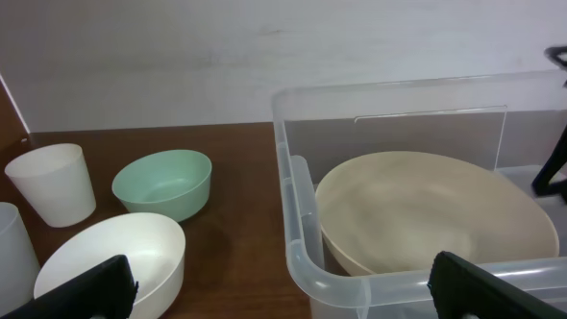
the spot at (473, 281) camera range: 3 inches.
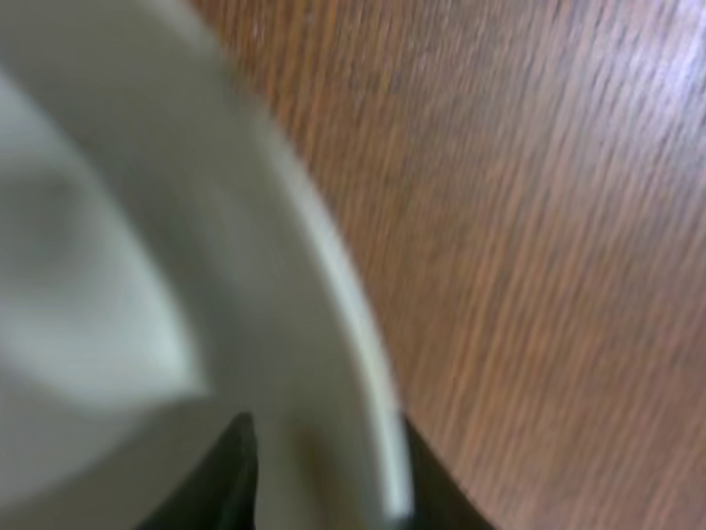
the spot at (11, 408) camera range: 4 inches.
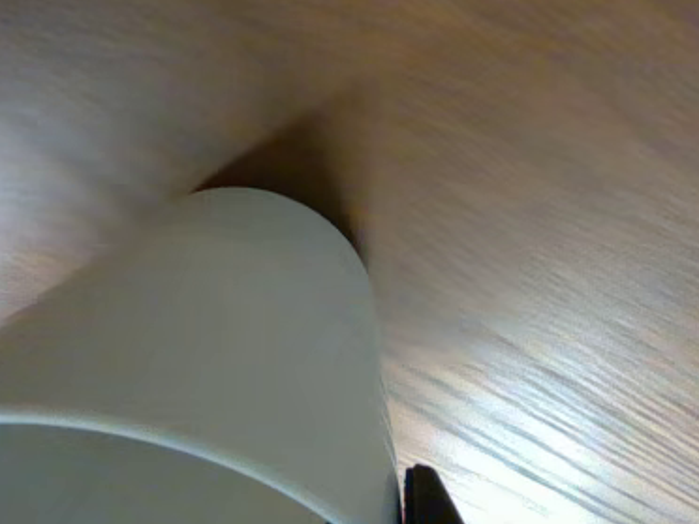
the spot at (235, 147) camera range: 5 inches.
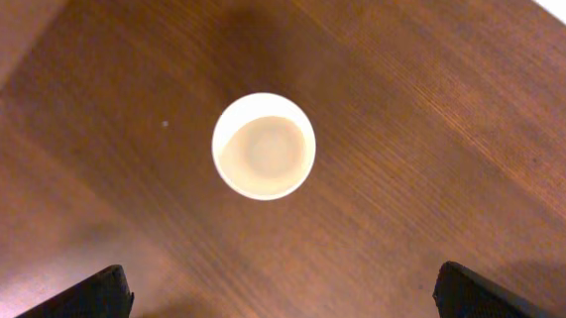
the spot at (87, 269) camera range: 13 inches.
